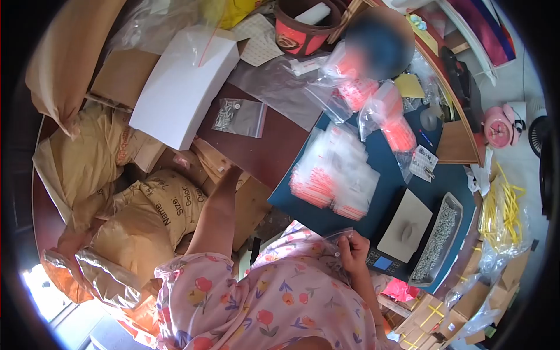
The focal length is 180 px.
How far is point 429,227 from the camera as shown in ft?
1.248

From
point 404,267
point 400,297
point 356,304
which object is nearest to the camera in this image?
point 356,304

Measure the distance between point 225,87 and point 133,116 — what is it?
0.198 m

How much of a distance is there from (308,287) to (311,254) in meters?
0.182

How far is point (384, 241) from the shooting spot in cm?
33.6

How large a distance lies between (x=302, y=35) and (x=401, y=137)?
302 millimetres

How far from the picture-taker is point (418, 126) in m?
0.380

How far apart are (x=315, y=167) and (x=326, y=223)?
0.118 m

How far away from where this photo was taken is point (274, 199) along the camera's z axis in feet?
1.118

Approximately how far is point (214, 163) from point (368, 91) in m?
0.600

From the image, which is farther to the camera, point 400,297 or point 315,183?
point 400,297

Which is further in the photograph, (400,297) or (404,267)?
(400,297)

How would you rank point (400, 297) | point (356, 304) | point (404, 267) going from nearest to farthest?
point (356, 304) < point (404, 267) < point (400, 297)

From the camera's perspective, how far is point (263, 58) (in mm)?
316

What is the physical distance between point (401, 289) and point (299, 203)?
0.733 meters

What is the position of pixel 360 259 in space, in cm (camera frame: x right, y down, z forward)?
(16.0, 17.0, 30.3)

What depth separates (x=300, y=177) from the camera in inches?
13.24

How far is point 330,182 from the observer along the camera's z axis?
0.334 meters

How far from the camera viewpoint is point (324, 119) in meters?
0.342

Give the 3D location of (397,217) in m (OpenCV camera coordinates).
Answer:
(0.270, 0.101, 0.341)

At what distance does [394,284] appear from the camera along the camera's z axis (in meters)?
0.615

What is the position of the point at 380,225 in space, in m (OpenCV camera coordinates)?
(0.233, 0.120, 0.357)

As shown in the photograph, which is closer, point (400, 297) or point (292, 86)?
point (292, 86)
